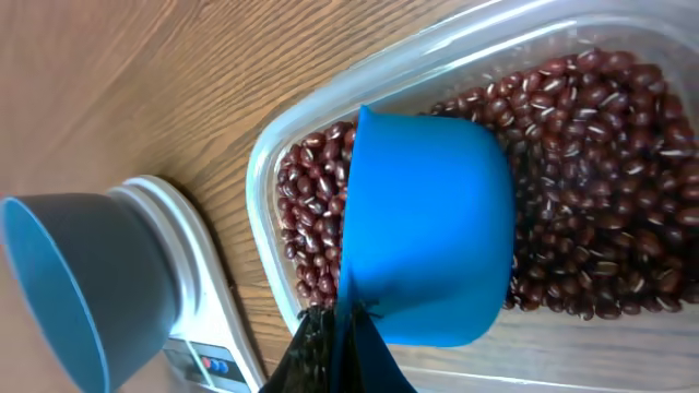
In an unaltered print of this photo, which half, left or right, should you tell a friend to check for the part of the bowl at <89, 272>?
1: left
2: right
1
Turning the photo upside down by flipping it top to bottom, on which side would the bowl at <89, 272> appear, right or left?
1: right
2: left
2
